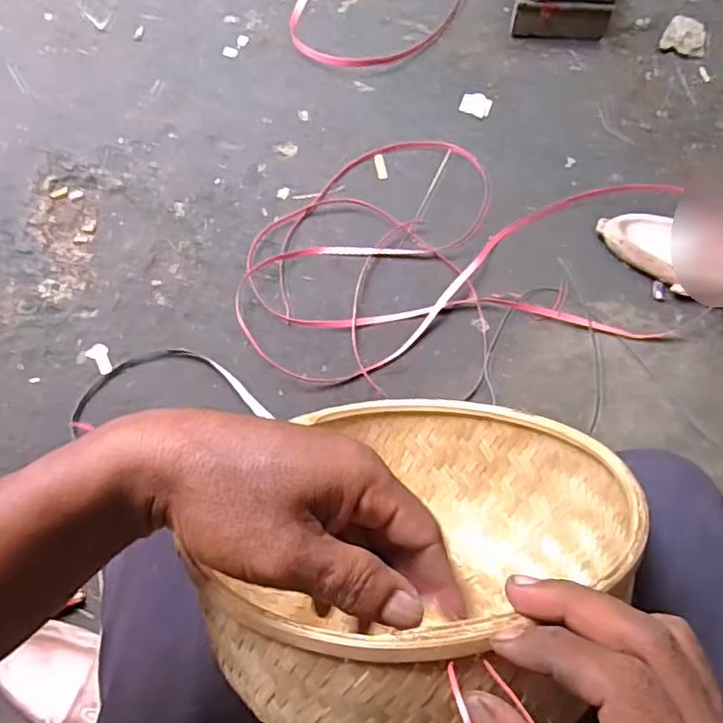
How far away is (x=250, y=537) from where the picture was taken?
0.784 ft

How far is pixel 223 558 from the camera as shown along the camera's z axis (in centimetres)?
23.9

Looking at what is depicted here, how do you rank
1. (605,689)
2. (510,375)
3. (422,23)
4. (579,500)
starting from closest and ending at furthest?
(605,689) → (579,500) → (510,375) → (422,23)

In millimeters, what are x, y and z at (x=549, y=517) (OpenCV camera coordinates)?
(139, 116, 451)

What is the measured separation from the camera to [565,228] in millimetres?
986

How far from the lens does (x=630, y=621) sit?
22.5 cm

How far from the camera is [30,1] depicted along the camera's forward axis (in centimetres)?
123.1

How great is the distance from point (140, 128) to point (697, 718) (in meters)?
1.193

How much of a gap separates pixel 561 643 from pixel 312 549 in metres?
0.100

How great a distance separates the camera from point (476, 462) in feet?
1.612

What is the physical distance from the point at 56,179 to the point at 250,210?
35.2 cm

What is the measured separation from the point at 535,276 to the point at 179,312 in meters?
0.566

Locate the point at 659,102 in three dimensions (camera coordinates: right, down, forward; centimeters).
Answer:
(53.1, -46.0, 109.5)

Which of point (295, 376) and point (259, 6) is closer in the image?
point (295, 376)

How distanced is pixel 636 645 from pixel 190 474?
0.178 metres

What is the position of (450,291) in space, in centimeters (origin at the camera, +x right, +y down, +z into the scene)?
(13.9, -10.7, 95.5)

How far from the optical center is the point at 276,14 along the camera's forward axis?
3.941 ft

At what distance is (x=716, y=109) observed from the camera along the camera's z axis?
1079mm

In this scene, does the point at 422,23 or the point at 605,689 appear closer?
the point at 605,689

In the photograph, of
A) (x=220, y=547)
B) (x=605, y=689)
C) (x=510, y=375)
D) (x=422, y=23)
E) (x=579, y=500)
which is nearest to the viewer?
(x=605, y=689)

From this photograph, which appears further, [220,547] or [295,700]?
[295,700]

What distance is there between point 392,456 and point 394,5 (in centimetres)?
102.7

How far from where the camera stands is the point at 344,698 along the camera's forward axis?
258 millimetres
